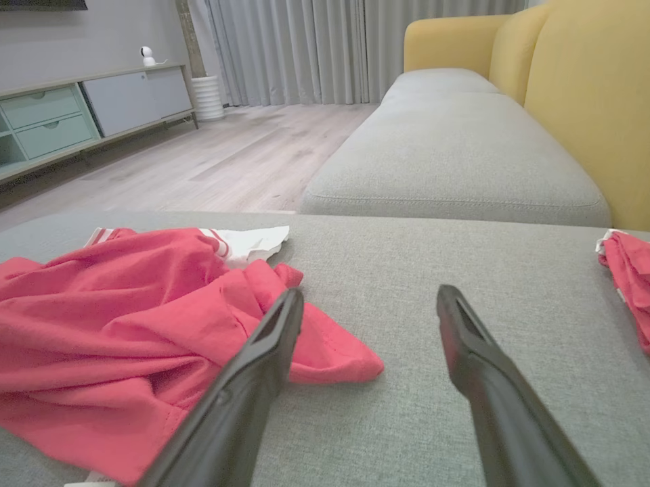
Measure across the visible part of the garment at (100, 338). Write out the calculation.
Real size ≈ 17.9 cm
Opposite edges: (50, 456), (145, 232)
Apparent size = √((145 − 50)² + (456 − 232)²) = 243 px
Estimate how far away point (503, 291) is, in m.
0.278
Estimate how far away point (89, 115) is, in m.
1.883
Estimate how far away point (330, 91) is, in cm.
343.1
